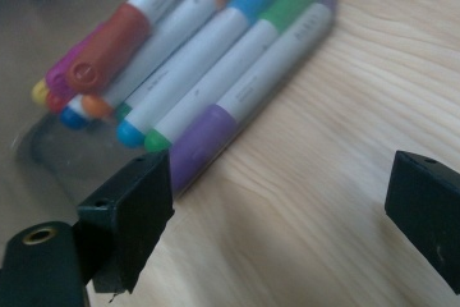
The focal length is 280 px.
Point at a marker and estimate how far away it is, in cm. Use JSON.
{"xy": [168, 85], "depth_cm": 13.4}
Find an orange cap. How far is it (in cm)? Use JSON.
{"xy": [111, 47], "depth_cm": 12.7}
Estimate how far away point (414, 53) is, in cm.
14.2
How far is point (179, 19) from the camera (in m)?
0.13
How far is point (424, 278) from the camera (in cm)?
9.5
